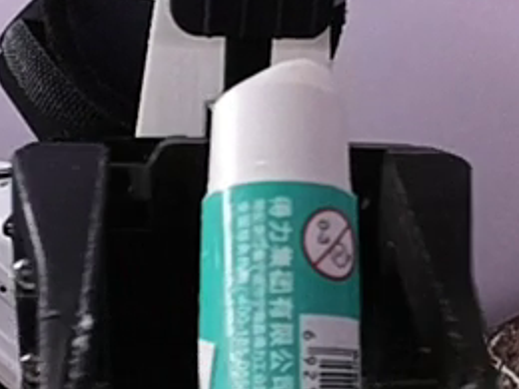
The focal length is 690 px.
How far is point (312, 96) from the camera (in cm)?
9.8
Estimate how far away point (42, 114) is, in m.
0.241
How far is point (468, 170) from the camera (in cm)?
14.7
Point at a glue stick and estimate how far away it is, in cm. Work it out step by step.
Location: (280, 348)
Edges: (200, 358), (358, 358)
Apparent size = 358 - 200 = 158 px
Real size ≈ 2.1 cm
Distance = focal length * real size / apparent size = 690 * 2.1 / 158 = 9.2 cm
